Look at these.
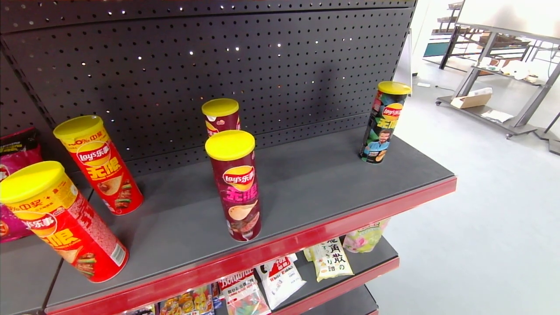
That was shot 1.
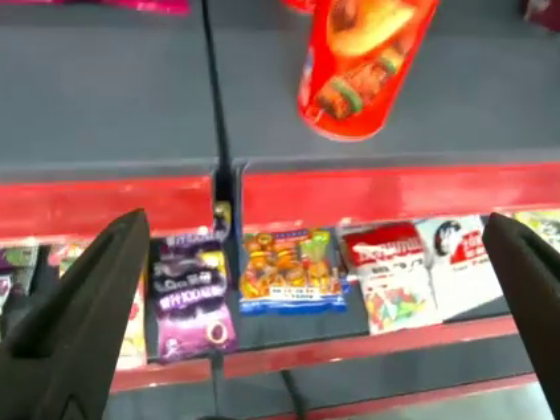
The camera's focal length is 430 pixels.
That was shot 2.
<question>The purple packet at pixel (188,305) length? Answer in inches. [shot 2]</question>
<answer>5.9 inches</answer>
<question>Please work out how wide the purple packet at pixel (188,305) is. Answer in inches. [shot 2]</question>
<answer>4.0 inches</answer>
